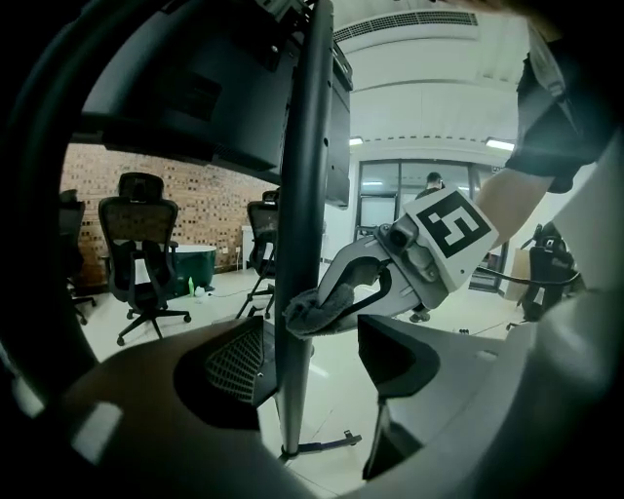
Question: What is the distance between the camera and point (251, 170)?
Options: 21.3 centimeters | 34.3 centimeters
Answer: 21.3 centimeters

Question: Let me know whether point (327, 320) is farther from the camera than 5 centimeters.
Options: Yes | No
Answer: Yes

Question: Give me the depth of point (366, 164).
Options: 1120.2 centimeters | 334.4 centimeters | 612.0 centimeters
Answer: 334.4 centimeters

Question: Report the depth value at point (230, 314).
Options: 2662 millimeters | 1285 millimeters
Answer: 1285 millimeters

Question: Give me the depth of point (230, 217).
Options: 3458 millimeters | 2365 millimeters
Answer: 2365 millimeters

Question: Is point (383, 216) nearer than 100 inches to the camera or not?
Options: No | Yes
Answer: No

